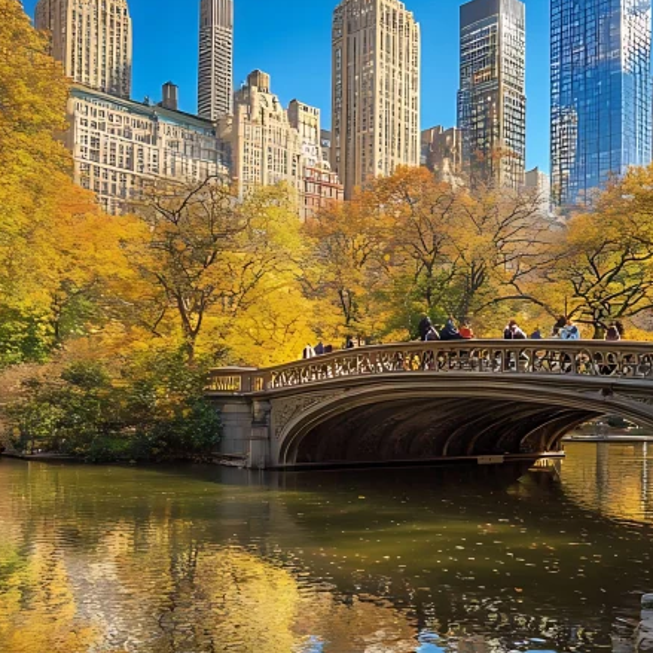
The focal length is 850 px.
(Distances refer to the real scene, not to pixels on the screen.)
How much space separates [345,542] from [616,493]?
975 cm

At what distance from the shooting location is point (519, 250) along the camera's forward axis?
107 ft

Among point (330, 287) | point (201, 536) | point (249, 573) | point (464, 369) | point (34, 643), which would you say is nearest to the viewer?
point (34, 643)

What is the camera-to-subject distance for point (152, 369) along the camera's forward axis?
2755 cm

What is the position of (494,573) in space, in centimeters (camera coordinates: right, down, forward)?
(246, 356, 1303)

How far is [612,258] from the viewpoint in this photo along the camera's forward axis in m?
31.0

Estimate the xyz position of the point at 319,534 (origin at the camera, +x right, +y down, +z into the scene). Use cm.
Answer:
(-13, 375, 1623)

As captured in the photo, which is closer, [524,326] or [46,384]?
[46,384]

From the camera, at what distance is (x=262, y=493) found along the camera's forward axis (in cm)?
2158

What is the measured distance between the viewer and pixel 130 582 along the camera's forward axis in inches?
482

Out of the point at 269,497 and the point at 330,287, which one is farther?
the point at 330,287

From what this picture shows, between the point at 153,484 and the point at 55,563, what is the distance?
9.21m

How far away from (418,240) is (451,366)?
12.7 m

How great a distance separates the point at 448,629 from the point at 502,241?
23.3m

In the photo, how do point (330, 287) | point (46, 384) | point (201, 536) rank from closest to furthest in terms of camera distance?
1. point (201, 536)
2. point (46, 384)
3. point (330, 287)

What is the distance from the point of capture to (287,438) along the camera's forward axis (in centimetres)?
2536

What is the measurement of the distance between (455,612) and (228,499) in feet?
33.8

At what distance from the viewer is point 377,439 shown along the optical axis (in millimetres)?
28141

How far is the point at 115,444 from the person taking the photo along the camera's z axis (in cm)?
2710

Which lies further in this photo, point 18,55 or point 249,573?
point 18,55

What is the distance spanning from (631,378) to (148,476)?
13.5 meters

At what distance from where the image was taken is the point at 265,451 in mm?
26075

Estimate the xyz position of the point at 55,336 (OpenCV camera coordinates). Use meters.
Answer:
(-10.11, 0.32, 32.32)
